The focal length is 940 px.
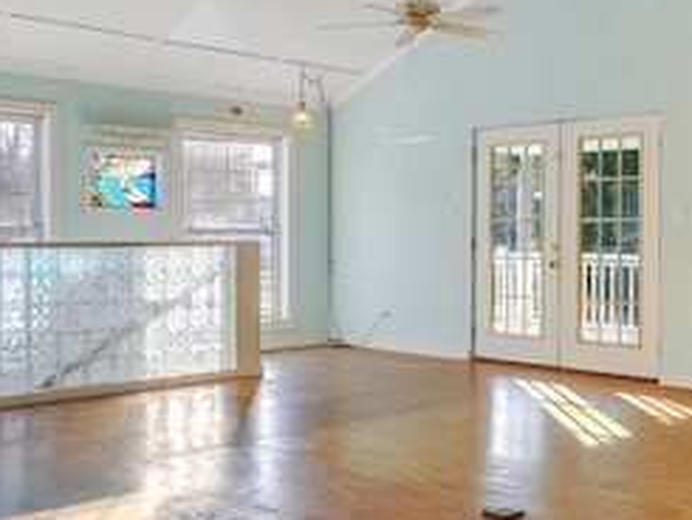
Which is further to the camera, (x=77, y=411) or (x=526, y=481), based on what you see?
(x=77, y=411)

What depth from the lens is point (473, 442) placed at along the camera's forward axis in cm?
551

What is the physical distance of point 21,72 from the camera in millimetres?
8511

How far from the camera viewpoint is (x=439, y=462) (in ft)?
16.5

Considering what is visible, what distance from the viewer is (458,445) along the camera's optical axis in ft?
17.9

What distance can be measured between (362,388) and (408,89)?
11.7 ft

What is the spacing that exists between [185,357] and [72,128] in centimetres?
257

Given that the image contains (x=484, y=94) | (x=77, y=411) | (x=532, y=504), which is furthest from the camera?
(x=484, y=94)

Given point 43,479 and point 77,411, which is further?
point 77,411

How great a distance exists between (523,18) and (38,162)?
459 centimetres

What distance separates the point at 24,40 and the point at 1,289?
2.46 meters

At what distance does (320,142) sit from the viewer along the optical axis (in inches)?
415

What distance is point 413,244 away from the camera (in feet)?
31.6

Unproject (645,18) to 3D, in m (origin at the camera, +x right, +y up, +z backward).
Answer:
(2.46, 1.98, -7.49)

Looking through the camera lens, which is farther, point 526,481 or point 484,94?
point 484,94

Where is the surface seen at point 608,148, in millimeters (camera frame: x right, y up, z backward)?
(2256, 955, -7873)

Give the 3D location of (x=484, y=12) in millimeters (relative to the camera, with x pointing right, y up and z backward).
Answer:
(873, 1543, -5810)

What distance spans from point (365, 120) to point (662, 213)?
148 inches

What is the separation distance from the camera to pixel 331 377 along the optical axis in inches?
320

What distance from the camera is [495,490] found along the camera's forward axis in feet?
14.6

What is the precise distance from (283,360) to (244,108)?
8.77 ft

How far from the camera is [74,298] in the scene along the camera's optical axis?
704 cm

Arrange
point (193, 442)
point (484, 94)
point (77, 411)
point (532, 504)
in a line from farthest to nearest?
point (484, 94) → point (77, 411) → point (193, 442) → point (532, 504)
